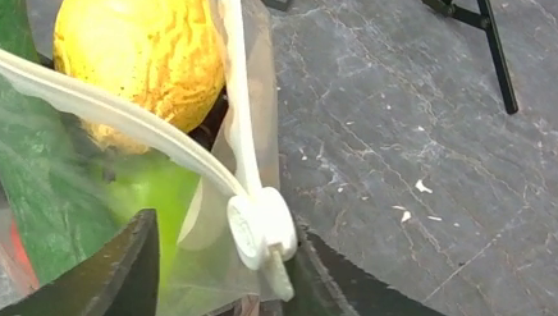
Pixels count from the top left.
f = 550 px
Estimate the distance from the camera to the spot at 390,32. Round it. Don't use digits. forty-three centimetres
Give me the range from the camera to the spot at 115,294. Round it. Don't use digits. nine centimetres
Which one is closer up, the spot at 99,28 or the spot at 545,265? the spot at 99,28
The spot at 547,62: less than 90 centimetres from camera? yep
How far does the camera sit from the spot at 527,155? Round it. Don't use digits. thirty-eight centimetres
In this image, is the spot at 498,42 over 70 centimetres away from the camera? nope
